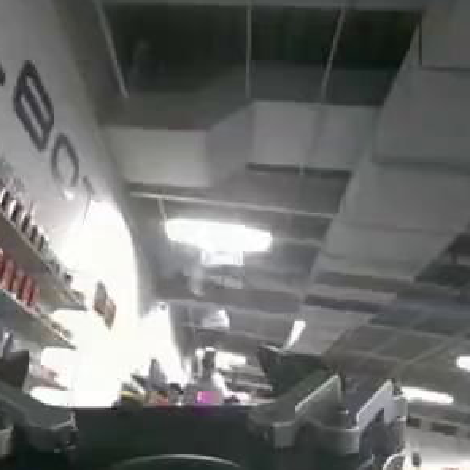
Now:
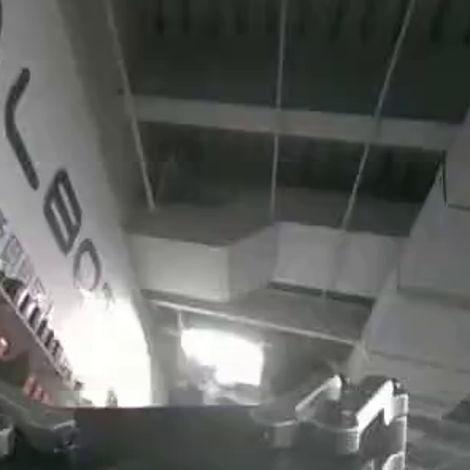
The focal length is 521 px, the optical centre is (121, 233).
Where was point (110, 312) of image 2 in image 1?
[92, 205]
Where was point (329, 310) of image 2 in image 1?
[307, 186]
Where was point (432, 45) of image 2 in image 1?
out of view
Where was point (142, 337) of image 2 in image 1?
[126, 229]
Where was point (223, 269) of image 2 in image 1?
[201, 154]
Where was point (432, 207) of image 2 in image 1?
[408, 71]
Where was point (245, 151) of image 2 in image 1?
[217, 28]
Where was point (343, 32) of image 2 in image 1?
out of view
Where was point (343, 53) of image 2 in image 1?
out of view
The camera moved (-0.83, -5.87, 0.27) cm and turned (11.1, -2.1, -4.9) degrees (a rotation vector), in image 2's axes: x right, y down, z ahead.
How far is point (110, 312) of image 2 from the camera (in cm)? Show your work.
Same point in image 1: (92, 205)
Lens distortion: small
Corrected for the turn = (92, 205) rotated by (-11.1, 2.1, 4.9) degrees = (109, 305)
Disparity in y = 305 - 312 = -7 px, too small to triangulate
Depth ≈ 485.4 cm
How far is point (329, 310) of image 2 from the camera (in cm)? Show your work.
Same point in image 1: (307, 186)
Lens distortion: small
Corrected for the turn = (307, 186) rotated by (-11.1, 2.1, 4.9) degrees = (329, 304)
Disparity in y = 304 - 310 = -6 px, too small to triangulate
Depth ≈ 554.1 cm
